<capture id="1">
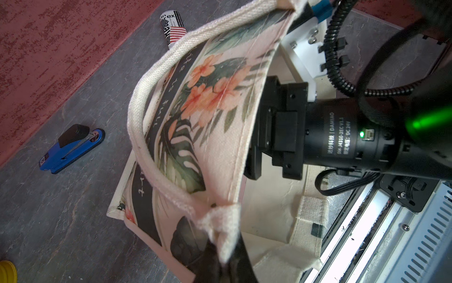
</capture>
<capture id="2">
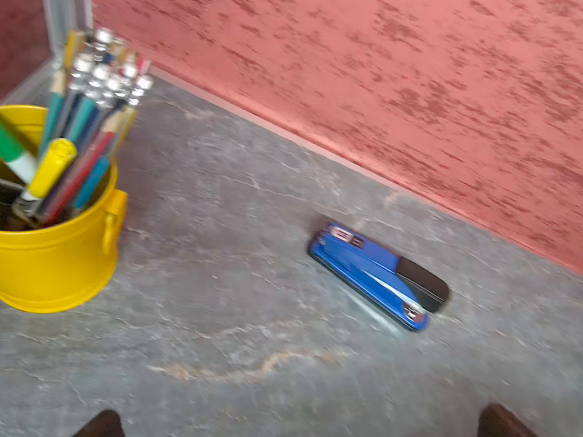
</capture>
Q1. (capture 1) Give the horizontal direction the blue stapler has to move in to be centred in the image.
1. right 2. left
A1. 1

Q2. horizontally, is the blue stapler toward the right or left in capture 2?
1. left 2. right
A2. 2

